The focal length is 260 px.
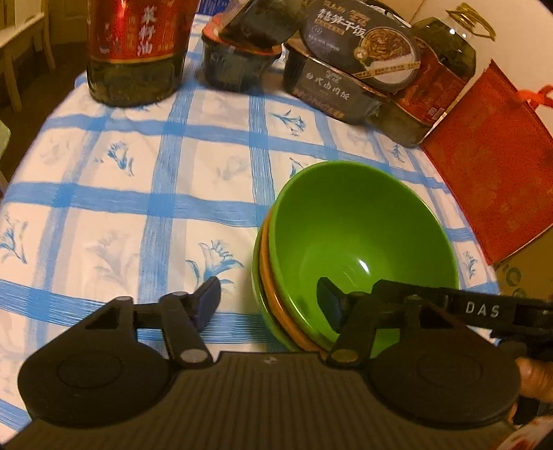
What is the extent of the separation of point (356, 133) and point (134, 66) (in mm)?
379

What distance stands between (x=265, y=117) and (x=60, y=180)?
0.974 feet

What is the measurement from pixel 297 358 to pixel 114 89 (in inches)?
14.73

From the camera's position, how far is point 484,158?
38.2 centimetres

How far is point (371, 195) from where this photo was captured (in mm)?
200

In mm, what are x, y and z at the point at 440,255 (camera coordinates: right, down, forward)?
(135, 29, 170)

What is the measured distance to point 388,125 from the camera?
0.471 meters

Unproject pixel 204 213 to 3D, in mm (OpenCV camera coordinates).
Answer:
(-67, -6, 258)

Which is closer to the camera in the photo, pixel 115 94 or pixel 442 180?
pixel 115 94

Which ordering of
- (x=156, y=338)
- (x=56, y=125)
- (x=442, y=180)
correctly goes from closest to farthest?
(x=156, y=338), (x=56, y=125), (x=442, y=180)

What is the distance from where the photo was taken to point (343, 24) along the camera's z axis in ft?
1.046

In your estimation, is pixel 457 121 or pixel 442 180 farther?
pixel 442 180

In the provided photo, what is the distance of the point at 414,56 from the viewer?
0.326m

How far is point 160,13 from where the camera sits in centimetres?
21.1

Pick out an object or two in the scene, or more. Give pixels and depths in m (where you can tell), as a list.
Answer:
- red bag (491, 166)
- green bowl (359, 239): 0.215 m
- orange bowl (273, 294): 0.134 m

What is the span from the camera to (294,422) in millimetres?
39

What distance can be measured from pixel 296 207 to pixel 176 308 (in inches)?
4.71

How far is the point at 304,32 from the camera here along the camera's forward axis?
0.337 m
